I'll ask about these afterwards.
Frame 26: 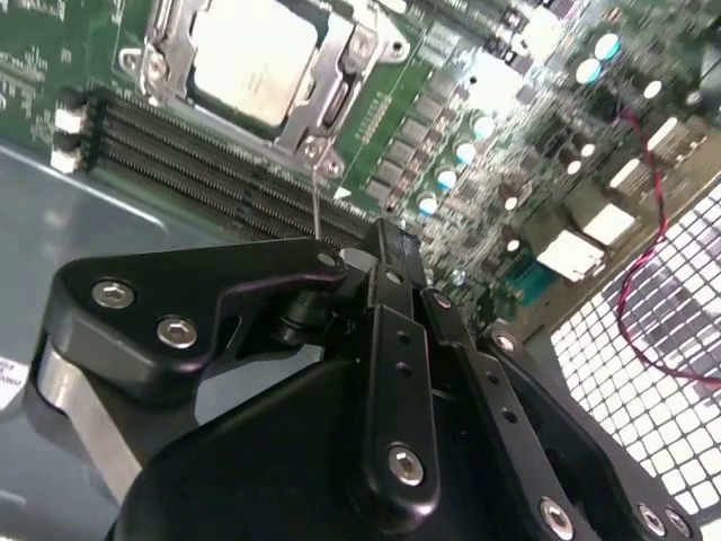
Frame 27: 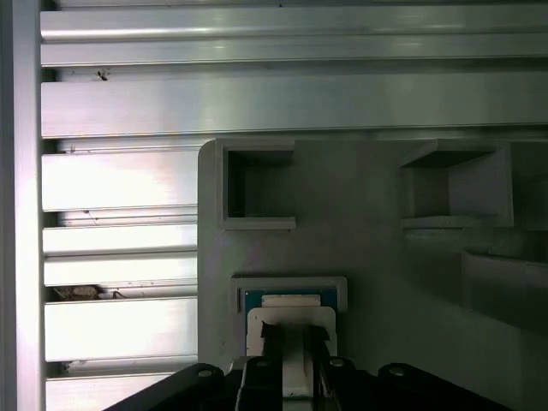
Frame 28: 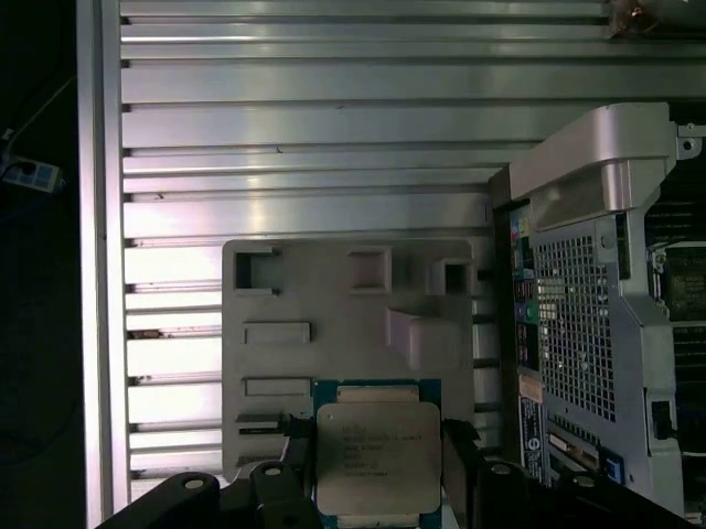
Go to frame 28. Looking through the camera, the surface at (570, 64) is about 40.8 cm away.
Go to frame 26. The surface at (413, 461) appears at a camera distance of 6.6 cm.
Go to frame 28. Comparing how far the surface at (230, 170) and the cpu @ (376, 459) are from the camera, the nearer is the cpu @ (376, 459).
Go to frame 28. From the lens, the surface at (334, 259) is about 38.0 cm away.
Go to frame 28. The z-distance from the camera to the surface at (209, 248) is 38.0 cm.
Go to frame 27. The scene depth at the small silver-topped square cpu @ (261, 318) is 15.9 cm.
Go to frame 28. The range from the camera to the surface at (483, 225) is 39.6 cm.
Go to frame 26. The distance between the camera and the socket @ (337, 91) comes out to 17.9 cm.
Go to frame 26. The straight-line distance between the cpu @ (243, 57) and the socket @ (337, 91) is 3.8 cm.
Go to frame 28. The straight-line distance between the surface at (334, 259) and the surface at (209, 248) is 11.0 cm.
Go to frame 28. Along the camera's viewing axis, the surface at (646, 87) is 41.2 cm out.
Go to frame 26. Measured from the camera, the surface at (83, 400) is 7.0 cm away.
